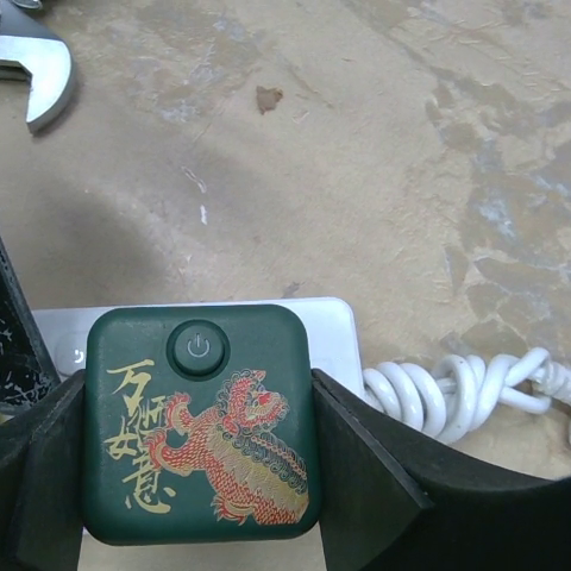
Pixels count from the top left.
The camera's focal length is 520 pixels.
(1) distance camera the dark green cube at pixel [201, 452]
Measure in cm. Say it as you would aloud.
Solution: Twelve centimetres
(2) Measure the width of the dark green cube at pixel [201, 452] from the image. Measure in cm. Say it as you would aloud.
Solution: Five centimetres
